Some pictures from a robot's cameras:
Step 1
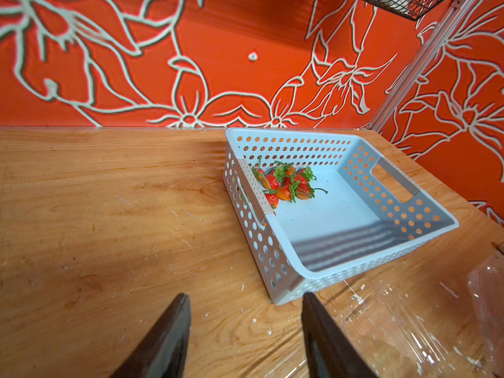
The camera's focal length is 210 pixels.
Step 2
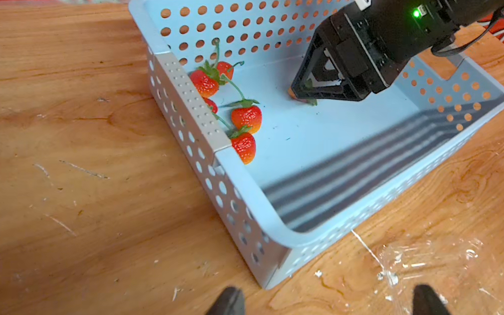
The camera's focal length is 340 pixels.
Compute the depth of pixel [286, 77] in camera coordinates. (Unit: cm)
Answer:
35.9 cm
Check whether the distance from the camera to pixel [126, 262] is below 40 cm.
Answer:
Yes
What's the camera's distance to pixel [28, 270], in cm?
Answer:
22.7 cm
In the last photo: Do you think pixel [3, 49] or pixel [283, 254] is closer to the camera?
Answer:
Pixel [283, 254]
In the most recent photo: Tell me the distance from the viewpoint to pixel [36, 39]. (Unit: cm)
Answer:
33.1 cm
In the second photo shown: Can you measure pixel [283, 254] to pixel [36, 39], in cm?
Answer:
28.7 cm
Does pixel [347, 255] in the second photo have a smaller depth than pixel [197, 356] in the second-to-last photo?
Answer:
No
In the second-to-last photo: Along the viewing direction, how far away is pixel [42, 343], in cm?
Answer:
15.8 cm
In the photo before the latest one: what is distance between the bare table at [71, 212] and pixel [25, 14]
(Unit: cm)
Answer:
23.5 cm
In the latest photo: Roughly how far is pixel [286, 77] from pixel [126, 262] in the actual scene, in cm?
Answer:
21.6 cm
